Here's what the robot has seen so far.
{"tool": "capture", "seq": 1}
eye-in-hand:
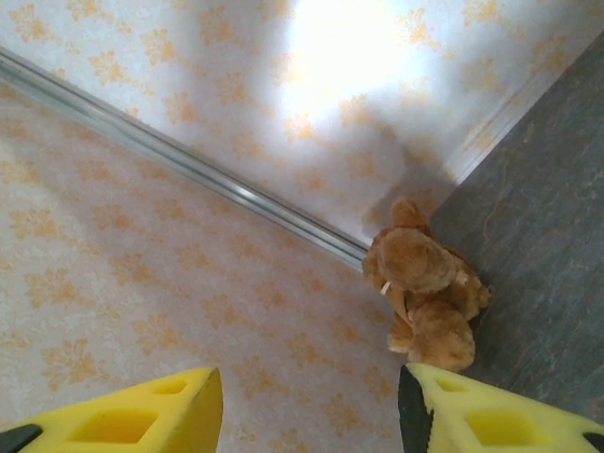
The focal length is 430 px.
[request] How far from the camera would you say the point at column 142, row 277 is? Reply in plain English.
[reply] Around 52.0cm.
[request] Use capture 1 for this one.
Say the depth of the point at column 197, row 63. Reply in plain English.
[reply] 64.9cm, roughly.
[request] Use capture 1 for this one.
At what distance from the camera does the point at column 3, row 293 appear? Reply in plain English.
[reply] Depth: 41.9cm.
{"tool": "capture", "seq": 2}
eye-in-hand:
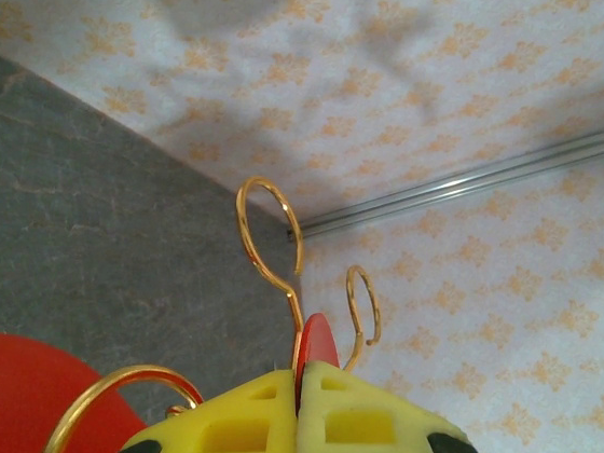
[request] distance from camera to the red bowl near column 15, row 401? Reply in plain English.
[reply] Looks like 12.5cm.
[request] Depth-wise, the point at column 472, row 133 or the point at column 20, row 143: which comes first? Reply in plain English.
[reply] the point at column 20, row 143
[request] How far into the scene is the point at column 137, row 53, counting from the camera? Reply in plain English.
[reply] It's about 44.4cm away.
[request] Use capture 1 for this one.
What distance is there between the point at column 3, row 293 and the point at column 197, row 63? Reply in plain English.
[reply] 41.5cm
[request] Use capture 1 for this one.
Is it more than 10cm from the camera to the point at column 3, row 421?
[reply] yes
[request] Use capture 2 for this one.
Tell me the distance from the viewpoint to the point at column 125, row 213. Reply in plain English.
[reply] Depth: 50.9cm.
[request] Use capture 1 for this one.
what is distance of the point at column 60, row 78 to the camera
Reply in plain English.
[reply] 67.6cm from the camera.
